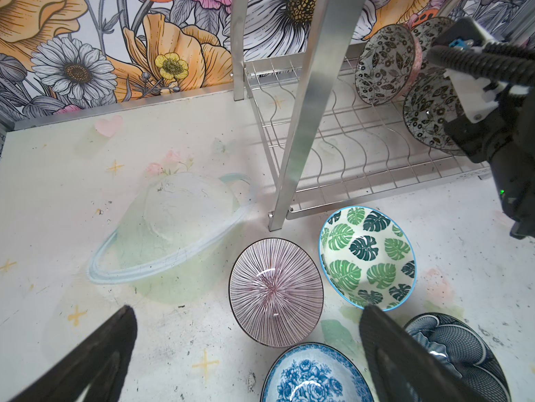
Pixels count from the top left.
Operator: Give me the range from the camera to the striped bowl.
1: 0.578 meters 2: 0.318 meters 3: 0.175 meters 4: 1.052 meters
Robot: 2: 0.318 meters
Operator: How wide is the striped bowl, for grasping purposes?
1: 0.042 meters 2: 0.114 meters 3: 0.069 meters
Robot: 2: 0.114 meters
